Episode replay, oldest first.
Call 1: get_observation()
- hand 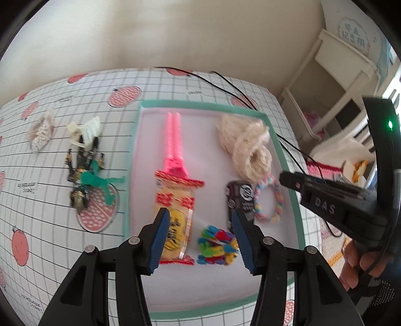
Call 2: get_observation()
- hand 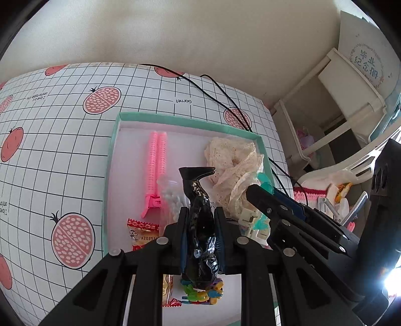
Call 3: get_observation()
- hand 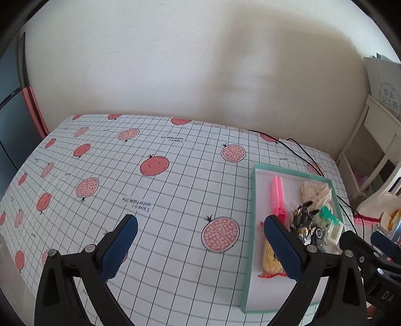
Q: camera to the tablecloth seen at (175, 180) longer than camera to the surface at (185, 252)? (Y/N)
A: Y
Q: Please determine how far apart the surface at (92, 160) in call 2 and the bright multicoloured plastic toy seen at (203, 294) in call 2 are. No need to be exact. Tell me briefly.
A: Close to 20 cm.
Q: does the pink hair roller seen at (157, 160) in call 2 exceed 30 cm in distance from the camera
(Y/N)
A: N
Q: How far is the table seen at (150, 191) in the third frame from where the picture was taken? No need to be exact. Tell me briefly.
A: Somewhere near 31 cm.
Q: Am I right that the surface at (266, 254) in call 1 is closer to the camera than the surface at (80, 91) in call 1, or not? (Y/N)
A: Y
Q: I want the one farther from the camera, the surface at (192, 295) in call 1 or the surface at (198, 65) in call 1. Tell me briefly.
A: The farther one is the surface at (198, 65) in call 1.
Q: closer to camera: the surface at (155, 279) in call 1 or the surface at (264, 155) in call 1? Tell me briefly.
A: The surface at (155, 279) in call 1 is closer.
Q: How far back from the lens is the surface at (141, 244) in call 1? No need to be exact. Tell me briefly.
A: Looks like 7 cm.
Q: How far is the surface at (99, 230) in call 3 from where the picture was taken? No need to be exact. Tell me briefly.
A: Around 24 cm.
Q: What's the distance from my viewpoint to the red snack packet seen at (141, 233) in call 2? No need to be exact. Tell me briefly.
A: Its depth is about 14 cm.
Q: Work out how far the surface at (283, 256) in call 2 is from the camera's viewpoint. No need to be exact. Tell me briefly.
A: That's 6 cm.
